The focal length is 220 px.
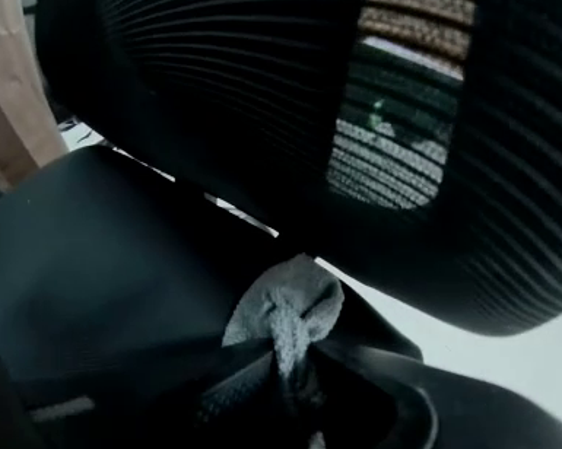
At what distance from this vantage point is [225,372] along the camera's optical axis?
0.069 m

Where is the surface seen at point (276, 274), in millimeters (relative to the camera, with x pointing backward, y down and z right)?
(-116, 27, -3)

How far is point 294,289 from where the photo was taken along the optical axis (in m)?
0.111

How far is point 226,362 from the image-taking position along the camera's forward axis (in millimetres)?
76

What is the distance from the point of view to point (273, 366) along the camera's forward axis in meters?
0.094

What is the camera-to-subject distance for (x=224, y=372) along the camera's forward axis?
2.72 inches

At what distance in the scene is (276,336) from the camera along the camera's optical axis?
3.81 inches

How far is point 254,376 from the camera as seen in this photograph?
81 millimetres

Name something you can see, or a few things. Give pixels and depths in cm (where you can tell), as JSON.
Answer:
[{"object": "seat", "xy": [67, 248]}, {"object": "backrest", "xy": [416, 47]}, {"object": "crumpled grey cloth", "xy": [285, 311], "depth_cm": 10.3}]

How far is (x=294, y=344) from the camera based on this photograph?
0.096 meters
